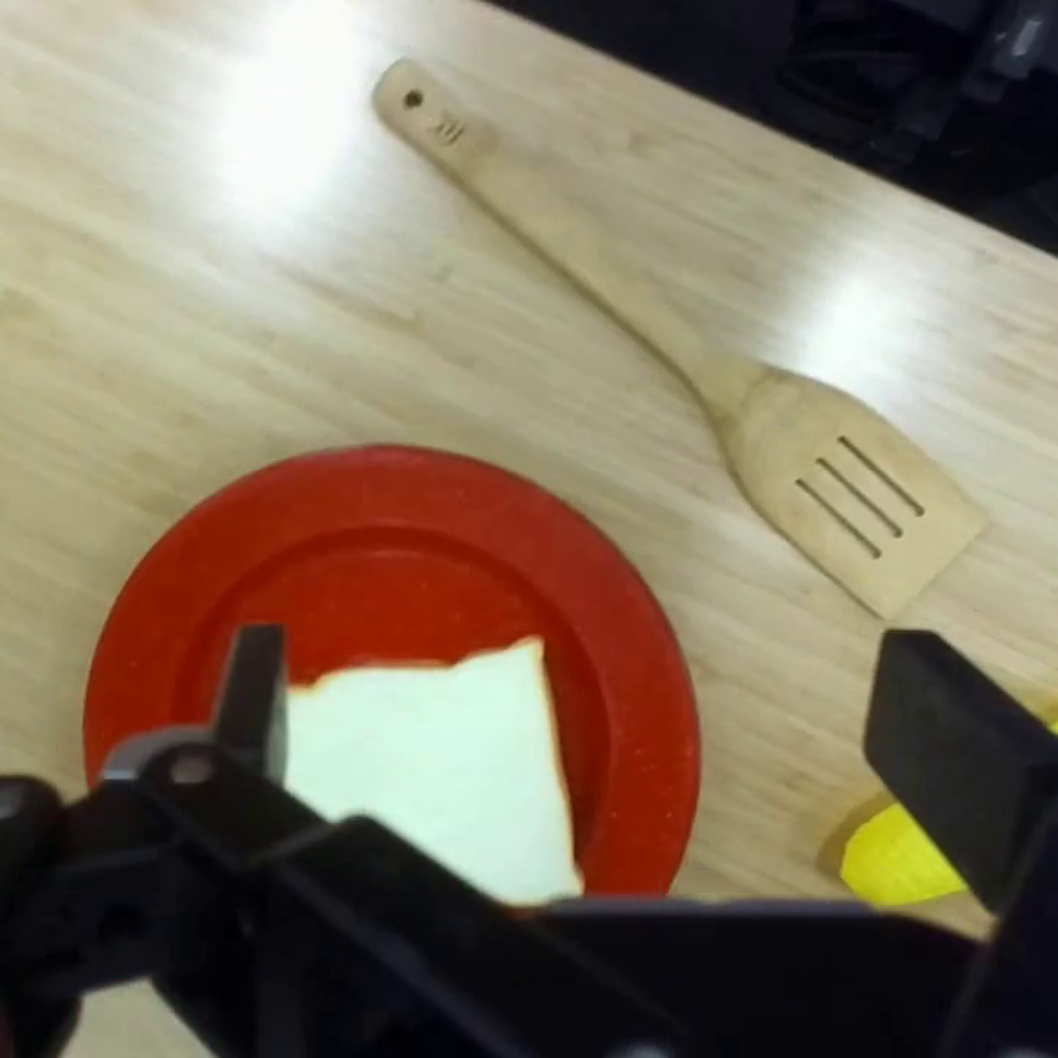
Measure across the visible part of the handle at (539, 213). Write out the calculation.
Physical size ~ 19.6 cm
Endpoints: (385, 73), (743, 397)
Apparent size = sqrt((743 - 385)**2 + (397 - 73)**2) = 483 px
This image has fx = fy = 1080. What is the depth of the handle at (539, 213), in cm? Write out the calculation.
Depth = focal length * physical size / apparent size = 1080 * 19.6 / 483 = 43.8 cm
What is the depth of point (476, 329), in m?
0.45
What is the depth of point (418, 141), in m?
0.44
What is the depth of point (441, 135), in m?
0.44
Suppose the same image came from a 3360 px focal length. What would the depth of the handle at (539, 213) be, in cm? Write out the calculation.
Depth = focal length * physical size / apparent size = 3360 * 19.6 / 483 = 136.3 cm
